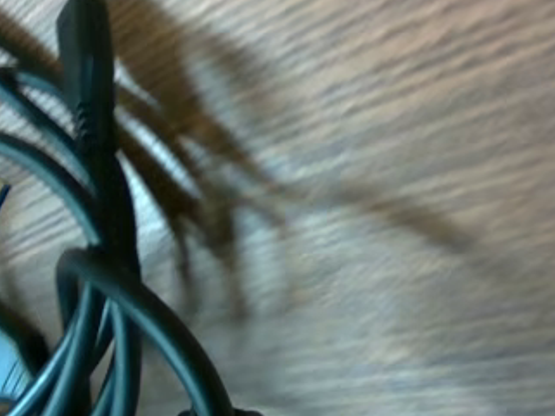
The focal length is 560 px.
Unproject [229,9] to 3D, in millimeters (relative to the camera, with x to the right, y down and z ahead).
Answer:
(-11, -45, 129)

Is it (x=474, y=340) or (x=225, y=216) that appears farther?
(x=225, y=216)

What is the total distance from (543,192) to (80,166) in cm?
10.1

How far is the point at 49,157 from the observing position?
5.14 inches

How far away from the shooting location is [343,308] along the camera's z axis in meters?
0.131

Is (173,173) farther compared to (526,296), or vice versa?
(173,173)

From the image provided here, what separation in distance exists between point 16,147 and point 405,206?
0.302 ft

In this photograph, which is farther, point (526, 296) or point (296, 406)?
point (296, 406)

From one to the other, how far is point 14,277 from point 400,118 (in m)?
0.134

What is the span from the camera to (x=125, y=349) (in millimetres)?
118

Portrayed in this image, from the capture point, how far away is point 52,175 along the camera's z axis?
0.127 m

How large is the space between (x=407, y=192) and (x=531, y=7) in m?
0.040

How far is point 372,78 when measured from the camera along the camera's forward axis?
0.119 m

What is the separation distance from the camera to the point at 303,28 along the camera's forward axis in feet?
0.404

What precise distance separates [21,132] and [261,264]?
0.279ft

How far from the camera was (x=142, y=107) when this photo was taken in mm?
144

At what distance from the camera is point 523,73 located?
0.353ft

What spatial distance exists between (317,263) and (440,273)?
0.027 m

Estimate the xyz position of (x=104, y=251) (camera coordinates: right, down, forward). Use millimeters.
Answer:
(-39, 10, 124)

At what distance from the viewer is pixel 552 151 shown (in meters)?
0.108

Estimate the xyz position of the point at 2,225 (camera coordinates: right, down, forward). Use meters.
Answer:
(-0.090, 0.006, 0.176)
